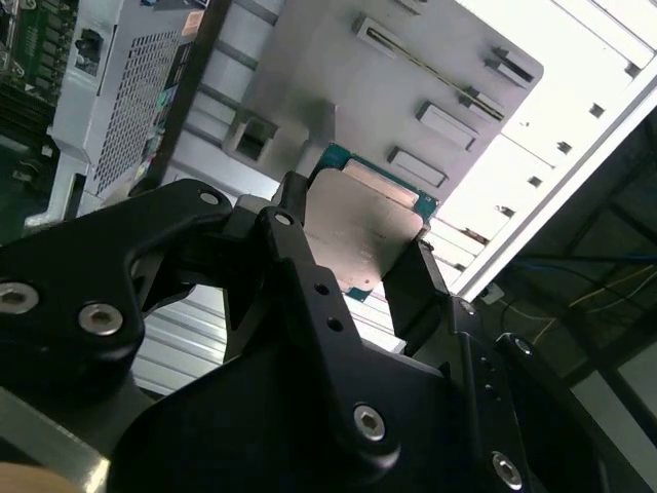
Does the spot at <70, 318> or the spot at <426, 332> sit farther from the camera? Answer in a sentence.
Measured from the camera, the farther of the spot at <70, 318> and the spot at <426, 332> is the spot at <426, 332>.

Does the spot at <326, 342> or the spot at <259, 159> sit farther from the camera? Answer in a sentence.
Measured from the camera, the farther of the spot at <326, 342> and the spot at <259, 159> is the spot at <259, 159>.

Does the spot at <185, 44> or the spot at <394, 114> sit farther from the camera? Answer in a sentence.
Measured from the camera, the farther of the spot at <185, 44> and the spot at <394, 114> is the spot at <394, 114>.

Estimate the camera's range to the spot at <256, 161>. Answer in a sentence.
The spot at <256, 161> lies at roughly 34.8 cm from the camera.

